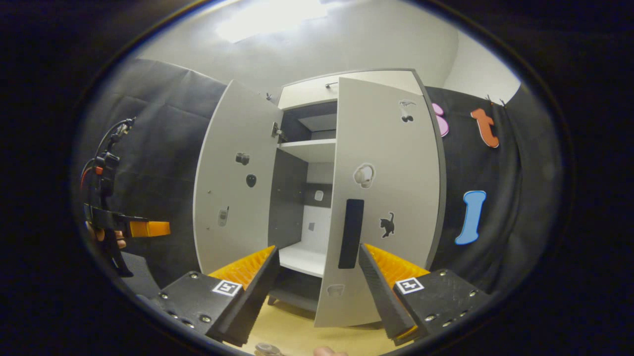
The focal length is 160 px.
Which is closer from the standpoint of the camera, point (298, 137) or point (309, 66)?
point (298, 137)

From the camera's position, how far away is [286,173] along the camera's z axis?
1.901 ft

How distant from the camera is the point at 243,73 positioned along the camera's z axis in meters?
1.073

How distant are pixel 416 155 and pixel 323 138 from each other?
50.6 centimetres

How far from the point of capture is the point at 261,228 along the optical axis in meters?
0.429

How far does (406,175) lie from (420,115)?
19.1cm

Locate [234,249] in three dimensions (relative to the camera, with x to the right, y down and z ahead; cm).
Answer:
(-20.7, 19.4, 32.1)

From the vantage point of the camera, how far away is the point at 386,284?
0.246 ft

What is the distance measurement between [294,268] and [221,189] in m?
0.334

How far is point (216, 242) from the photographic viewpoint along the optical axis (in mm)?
270

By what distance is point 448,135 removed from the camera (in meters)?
0.548

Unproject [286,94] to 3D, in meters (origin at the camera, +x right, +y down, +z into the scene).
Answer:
(-0.122, -0.383, 0.521)

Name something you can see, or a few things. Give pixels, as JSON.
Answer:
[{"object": "grey cabinet", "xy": [346, 84]}]

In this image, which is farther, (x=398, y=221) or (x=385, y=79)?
(x=385, y=79)

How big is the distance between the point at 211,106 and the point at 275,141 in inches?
15.52

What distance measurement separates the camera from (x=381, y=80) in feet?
1.268

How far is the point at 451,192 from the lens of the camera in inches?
21.12

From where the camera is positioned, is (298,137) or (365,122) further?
(298,137)
